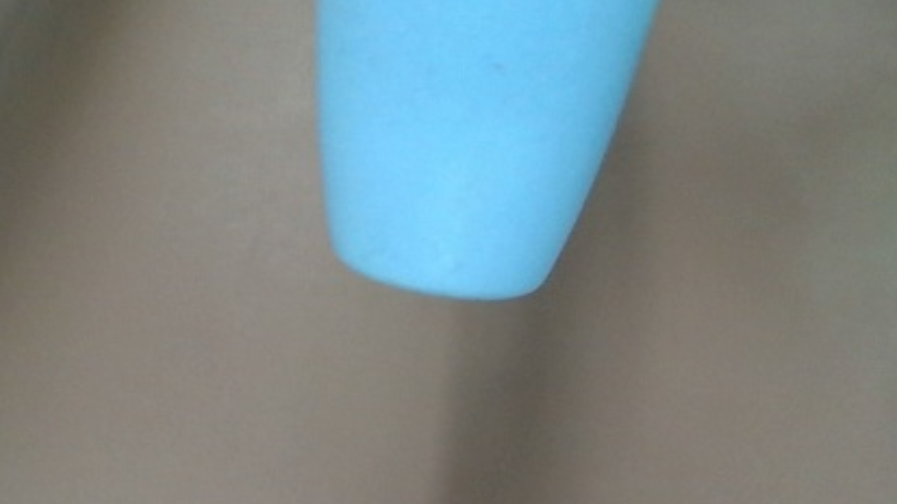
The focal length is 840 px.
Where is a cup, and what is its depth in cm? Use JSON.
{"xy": [487, 40], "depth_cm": 15.0}
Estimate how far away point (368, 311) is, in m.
0.640
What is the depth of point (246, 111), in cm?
72.3
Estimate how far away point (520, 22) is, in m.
0.148
